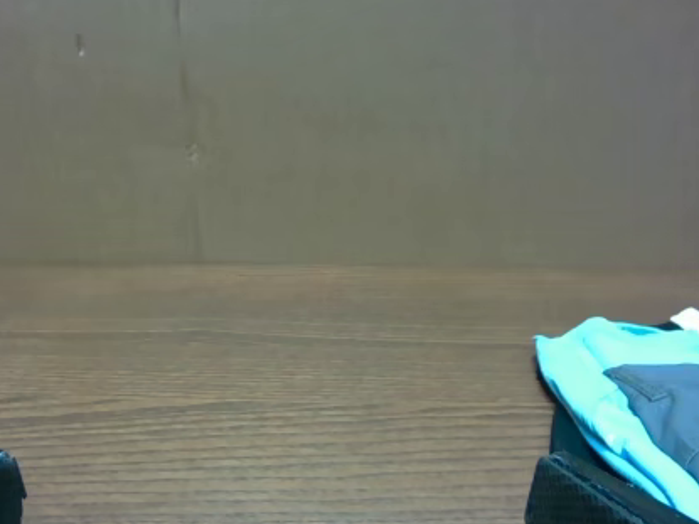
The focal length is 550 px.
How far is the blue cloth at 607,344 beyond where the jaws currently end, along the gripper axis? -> 31.1 centimetres from the fingertips.
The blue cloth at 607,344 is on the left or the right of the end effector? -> Right, as far as I can tell.
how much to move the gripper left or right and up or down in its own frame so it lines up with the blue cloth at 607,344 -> Move 26.9 centimetres to the right and 16.0 centimetres down.
